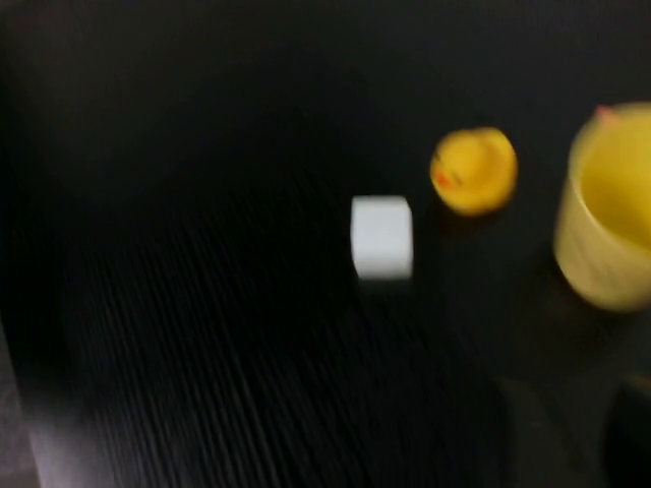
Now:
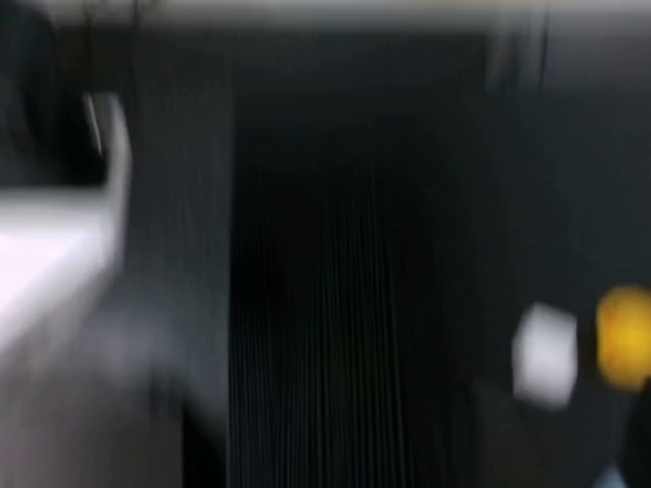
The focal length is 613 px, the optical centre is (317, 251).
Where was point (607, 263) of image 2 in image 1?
[405, 120]
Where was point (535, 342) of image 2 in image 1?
[356, 232]
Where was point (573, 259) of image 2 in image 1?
[366, 132]
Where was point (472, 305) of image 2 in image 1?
[272, 228]
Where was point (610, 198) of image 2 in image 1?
[386, 53]
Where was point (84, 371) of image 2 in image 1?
out of view
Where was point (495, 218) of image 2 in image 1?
[268, 124]
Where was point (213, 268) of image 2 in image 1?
out of view
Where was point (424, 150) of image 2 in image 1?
[167, 86]
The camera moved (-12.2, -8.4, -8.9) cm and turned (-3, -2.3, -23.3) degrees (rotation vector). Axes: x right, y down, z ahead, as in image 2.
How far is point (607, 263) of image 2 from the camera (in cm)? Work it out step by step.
Same point in image 1: (405, 120)
Lens distortion: small
With the camera's turn undone = (405, 120) rotated by (3, 2.3, 23.3) degrees = (483, 137)
Disparity in y = 137 - 263 = -126 px
Pixels from centre = 137 - 251 = -114 px
Depth = (focal length * move down - pixels from centre * move ahead) / disparity = (613 * (-8.4) - (-114) * (-8.9)) / (-126) = (-5149.2 - 1014.6) / (-126) = -6163.8 / (-126) = 48.9 cm
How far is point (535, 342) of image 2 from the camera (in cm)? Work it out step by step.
Same point in image 1: (356, 232)
Lens distortion: small
With the camera's turn undone = (356, 232) rotated by (3, 2.3, 23.3) degrees = (391, 223)
Disparity in x = 391 - 535 = -144 px
Pixels from centre = 391 - 317 = 74 px
Depth = (focal length * move right - pixels from centre * move ahead) / disparity = (613 * (-12.2) - 74 * (-8.9)) / (-144) = (-7478.6 - (-658.6)) / (-144) = -6820 / (-144) = 47.4 cm
